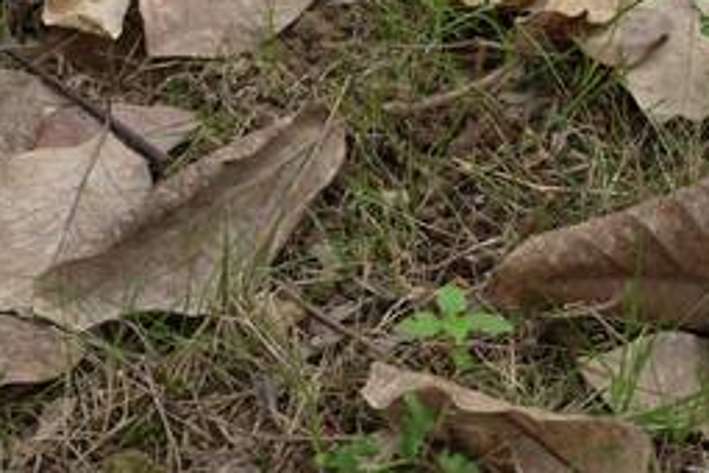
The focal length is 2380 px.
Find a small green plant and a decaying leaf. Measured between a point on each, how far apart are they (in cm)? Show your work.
Small green plant: pixel (454, 324), depth ≈ 100.9 cm
Decaying leaf: pixel (201, 229), depth ≈ 106.5 cm
Difference in the image plane ≈ 12.2 cm
Depth difference = 106.5 − 100.9 = 5.6 cm
Total distance = √(difference in the image plane² + depth difference²) = √(12.2² + 5.6²) = 13.4 cm
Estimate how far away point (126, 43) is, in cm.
118.6
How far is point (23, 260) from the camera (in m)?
1.047
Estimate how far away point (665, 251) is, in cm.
103.8
